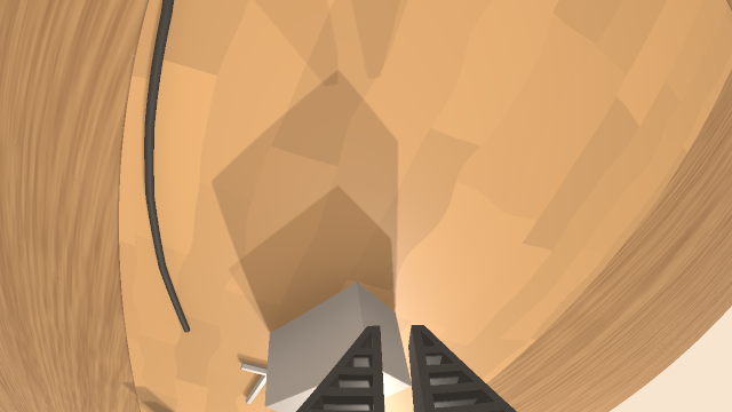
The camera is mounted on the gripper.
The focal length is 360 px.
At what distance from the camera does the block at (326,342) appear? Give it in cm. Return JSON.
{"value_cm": 15.9}

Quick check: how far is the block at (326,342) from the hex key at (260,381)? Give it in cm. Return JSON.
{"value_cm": 9.8}

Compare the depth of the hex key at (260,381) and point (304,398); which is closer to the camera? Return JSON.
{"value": "point (304,398)"}

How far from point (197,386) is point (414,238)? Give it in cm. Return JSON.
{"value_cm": 20.3}

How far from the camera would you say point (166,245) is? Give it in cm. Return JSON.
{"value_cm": 15.1}

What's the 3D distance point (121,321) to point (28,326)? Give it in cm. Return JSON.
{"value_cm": 11.8}

